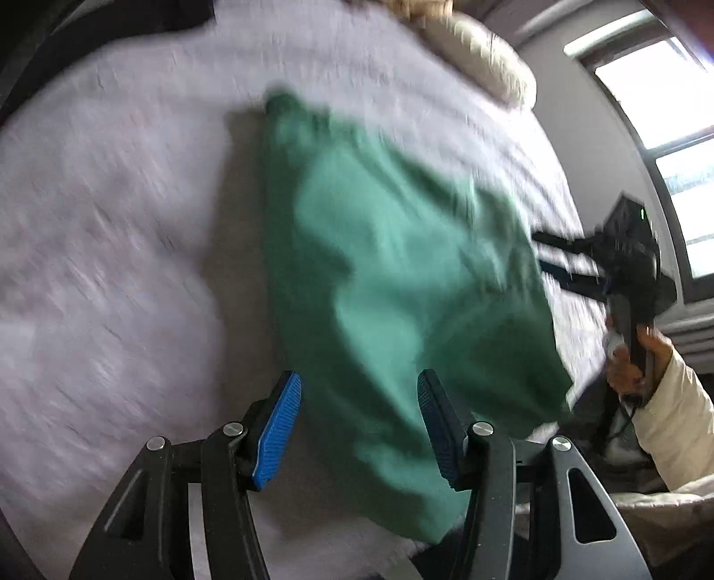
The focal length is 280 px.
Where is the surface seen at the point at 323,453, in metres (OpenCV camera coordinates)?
(-0.025, 0.113, 0.184)

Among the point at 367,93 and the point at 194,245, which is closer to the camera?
the point at 194,245

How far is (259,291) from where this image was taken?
0.19m

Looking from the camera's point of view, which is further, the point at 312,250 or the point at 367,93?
the point at 367,93

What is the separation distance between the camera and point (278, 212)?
0.17 metres

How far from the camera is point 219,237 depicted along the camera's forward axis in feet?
0.60

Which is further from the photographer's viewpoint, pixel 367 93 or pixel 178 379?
pixel 367 93

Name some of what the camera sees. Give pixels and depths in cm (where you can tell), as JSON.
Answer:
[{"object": "green garment", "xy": [402, 277], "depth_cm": 18.6}, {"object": "pale lilac cover", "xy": [112, 232]}, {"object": "window", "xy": [670, 134]}, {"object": "cream pillow", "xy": [482, 54]}]

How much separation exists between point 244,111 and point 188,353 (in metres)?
0.22

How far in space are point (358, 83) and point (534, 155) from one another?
467mm

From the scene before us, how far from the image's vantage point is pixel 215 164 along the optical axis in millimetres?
185

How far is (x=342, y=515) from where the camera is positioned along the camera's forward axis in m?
0.18

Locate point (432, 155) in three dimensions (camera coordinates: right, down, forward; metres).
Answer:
(0.093, -0.183, 0.298)

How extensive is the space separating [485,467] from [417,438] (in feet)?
0.34

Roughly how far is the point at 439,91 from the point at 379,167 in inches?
11.85

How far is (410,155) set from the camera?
0.28m

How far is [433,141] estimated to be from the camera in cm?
30.4

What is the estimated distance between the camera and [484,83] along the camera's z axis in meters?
0.42
